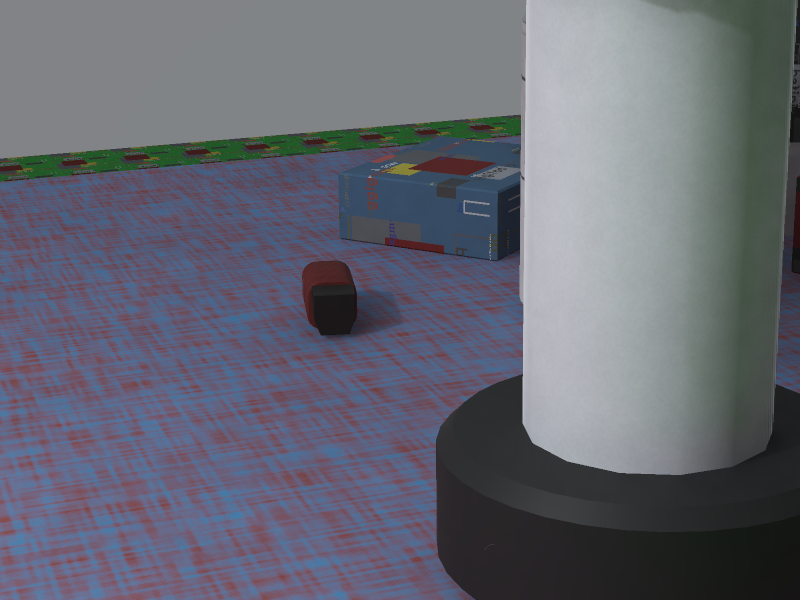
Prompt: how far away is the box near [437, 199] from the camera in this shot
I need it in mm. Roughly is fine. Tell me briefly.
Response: Depth: 667 mm.

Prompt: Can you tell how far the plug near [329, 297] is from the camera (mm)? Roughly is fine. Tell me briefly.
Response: 565 mm or so.

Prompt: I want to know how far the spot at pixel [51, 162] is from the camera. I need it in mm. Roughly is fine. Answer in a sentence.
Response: It's 5050 mm away.

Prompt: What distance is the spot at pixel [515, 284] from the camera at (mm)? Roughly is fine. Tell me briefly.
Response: Around 631 mm.

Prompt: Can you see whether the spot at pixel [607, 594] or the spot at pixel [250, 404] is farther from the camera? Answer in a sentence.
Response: That would be the spot at pixel [250, 404].

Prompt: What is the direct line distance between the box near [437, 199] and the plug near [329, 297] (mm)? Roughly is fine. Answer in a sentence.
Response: I get 117 mm.

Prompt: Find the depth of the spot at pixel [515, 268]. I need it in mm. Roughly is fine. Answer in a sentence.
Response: That's 652 mm.

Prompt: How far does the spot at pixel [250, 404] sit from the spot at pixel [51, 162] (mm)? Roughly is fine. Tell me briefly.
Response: ~4677 mm

